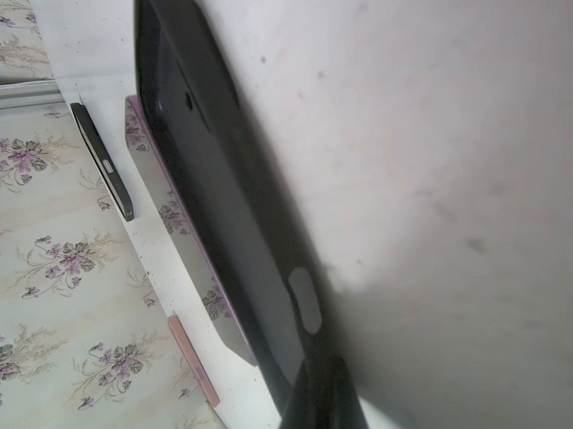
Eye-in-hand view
**Question:** What's the camera's distance to the spot at (18, 135) in inches?
**Answer:** 25.4 inches

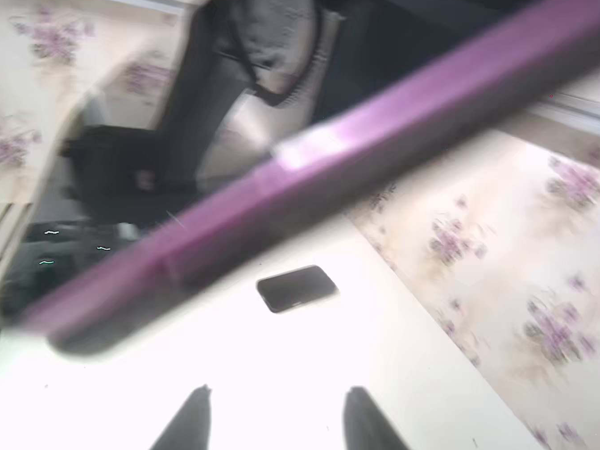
**Question:** What's the camera's distance to the spot at (115, 372) in inches?
**Answer:** 14.4 inches

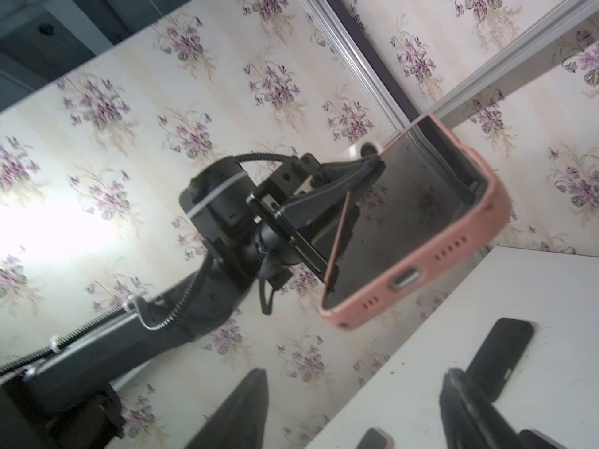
**Question:** What's the camera's distance to the spot at (117, 142) in inches?
**Answer:** 29.2 inches

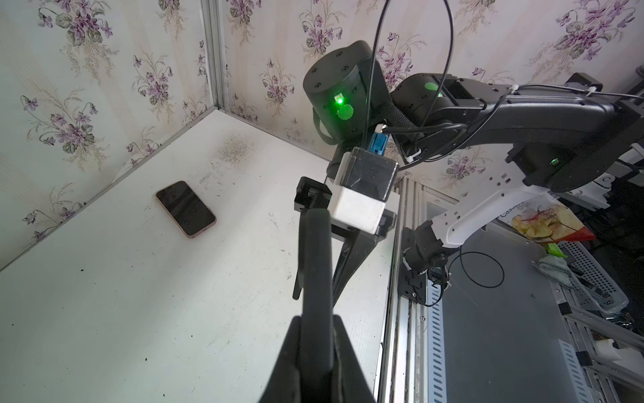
**Question:** What's the camera's distance to the spot at (242, 56) in inches?
**Answer:** 28.8 inches

